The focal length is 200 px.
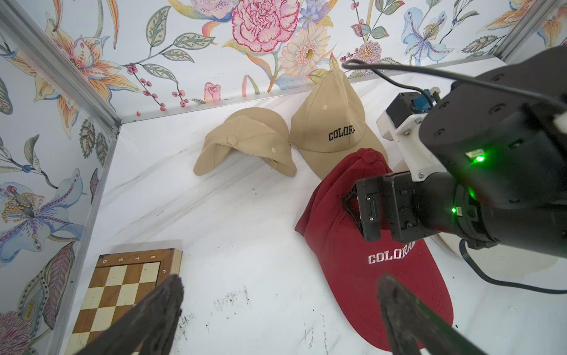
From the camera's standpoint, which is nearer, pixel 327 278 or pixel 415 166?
pixel 415 166

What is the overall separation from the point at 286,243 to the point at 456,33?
75.0 cm

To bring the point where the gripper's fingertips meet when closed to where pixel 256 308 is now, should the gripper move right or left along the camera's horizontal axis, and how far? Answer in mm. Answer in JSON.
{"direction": "left", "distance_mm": 38}

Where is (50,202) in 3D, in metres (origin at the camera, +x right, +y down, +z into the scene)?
(-0.426, 0.051, 0.368)

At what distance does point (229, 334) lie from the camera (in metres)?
0.29

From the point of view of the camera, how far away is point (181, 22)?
1.356 feet

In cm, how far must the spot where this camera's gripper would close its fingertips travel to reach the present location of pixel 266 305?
25.0

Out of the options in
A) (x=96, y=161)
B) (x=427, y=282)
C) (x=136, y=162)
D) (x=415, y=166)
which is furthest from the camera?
(x=96, y=161)

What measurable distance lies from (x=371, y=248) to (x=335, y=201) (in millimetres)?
74

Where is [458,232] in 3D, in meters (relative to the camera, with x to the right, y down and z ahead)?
(0.145, 0.045, 0.162)

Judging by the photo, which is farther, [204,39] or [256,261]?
[204,39]

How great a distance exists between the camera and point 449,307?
0.892 feet

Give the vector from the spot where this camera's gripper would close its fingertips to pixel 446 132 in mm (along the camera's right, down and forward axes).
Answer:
(99, -73, 23)

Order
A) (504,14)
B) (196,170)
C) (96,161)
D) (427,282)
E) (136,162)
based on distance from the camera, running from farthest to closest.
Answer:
(504,14)
(96,161)
(136,162)
(196,170)
(427,282)

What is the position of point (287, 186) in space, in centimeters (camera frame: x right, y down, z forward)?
(1.4, 2.5, 40.2)

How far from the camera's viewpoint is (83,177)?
1.444 ft

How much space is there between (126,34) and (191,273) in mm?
460

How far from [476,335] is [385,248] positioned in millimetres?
181

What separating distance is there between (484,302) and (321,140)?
34.7cm

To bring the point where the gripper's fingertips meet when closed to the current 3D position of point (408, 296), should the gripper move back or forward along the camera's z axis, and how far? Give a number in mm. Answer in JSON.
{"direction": "back", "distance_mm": 19}

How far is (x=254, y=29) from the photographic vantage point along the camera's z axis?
454 mm

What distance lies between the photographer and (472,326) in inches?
11.16

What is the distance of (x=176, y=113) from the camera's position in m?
0.54

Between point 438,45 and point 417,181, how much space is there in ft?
2.11

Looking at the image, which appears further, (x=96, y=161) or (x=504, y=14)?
(x=504, y=14)

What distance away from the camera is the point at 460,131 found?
112 mm

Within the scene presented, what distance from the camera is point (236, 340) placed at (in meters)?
0.28
